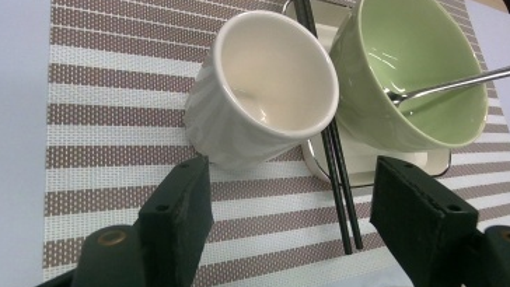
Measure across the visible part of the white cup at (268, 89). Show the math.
Actual size ≈ 8.4 cm
Opposite edges: (229, 169), (301, 25)
Apparent size = √((301 − 229)² + (169 − 25)²) = 161 px
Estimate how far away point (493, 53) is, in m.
0.405
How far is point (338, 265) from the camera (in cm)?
20.2
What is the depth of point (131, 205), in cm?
15.6
